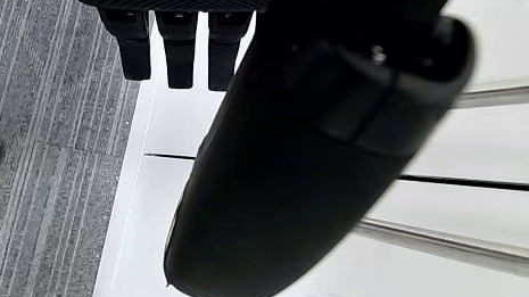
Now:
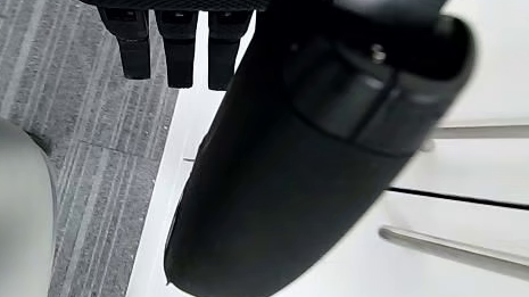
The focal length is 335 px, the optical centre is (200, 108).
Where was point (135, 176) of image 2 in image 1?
[97, 174]
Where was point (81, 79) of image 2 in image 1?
[33, 76]
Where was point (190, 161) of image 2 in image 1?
[151, 155]
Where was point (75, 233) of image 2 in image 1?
[35, 236]
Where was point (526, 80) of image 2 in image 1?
hidden
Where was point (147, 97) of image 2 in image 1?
[106, 92]
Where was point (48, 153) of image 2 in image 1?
[1, 155]
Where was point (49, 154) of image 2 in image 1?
out of view
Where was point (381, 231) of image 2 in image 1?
hidden
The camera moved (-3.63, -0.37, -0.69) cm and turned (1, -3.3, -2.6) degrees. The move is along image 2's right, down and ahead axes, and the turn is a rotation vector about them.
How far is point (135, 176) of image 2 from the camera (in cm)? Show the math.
Same point in image 1: (97, 174)
Lens distortion: small
With the camera's turn undone = (97, 174) rotated by (-1, 3.3, 2.6) degrees = (114, 175)
Parallax in x = 114 - 135 = -21 px
Pixels from centre = 114 - 200 = -86 px
Depth = (focal length * move right - pixels from centre * move ahead) / parallax = (335 * (-3.63) - (-86) * (-0.69)) / (-21) = (-1216.05 - 59.34) / (-21) = -1275.39 / (-21) = 60.7 cm
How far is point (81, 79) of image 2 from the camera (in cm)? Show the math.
Same point in image 1: (33, 76)
Lens distortion: small
With the camera's turn undone = (33, 76) rotated by (-1, 3.3, 2.6) degrees = (58, 76)
Parallax in x = 58 - 81 = -23 px
Pixels from centre = 58 - 200 = -142 px
Depth = (focal length * move right - pixels from centre * move ahead) / parallax = (335 * (-3.63) - (-142) * (-0.69)) / (-23) = (-1216.05 - 97.98) / (-23) = -1314.03 / (-23) = 57.1 cm
